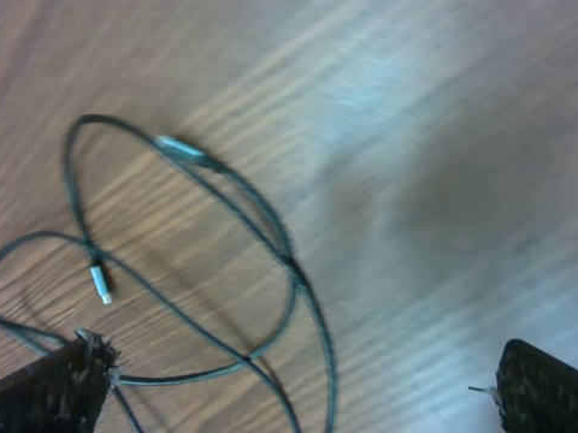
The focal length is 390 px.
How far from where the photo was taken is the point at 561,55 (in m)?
0.176

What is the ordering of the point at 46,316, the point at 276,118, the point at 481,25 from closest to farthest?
the point at 481,25, the point at 276,118, the point at 46,316

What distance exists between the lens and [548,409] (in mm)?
74

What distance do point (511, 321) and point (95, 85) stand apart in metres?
0.290

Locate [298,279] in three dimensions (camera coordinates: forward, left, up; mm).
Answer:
(245, -6, -39)

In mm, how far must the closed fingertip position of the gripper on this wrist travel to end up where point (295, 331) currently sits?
165

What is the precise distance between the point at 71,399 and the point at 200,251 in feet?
0.608

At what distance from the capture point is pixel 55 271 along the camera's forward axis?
0.306m

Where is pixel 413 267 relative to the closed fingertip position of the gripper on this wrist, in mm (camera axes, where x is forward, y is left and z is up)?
(127, -67, 5)

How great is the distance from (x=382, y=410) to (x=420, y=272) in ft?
0.326

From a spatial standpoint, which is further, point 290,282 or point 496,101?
point 290,282

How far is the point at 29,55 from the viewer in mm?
267

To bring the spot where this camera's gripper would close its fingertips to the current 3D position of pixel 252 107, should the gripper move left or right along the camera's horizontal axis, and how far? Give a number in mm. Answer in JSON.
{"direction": "left", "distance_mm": 26}

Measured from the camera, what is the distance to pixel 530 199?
19.4cm

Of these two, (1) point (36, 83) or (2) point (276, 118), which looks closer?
(2) point (276, 118)

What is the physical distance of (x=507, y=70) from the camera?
18.4 centimetres

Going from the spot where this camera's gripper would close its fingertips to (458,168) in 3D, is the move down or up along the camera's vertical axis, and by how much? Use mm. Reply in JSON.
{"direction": "up", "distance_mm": 60}

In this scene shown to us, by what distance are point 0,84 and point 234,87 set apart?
176 millimetres

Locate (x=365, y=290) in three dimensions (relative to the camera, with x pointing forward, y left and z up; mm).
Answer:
(234, -46, -45)

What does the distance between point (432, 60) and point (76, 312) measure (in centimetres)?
30.5

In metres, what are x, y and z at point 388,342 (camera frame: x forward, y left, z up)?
(0.237, -0.061, -0.077)

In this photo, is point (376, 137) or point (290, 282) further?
point (290, 282)

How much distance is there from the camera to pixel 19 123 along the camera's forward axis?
283mm

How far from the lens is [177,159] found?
9.87 inches

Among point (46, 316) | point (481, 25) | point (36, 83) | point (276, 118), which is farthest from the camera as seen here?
point (46, 316)

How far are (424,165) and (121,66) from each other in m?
0.194

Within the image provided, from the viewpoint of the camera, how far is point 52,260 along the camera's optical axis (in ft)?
1.000
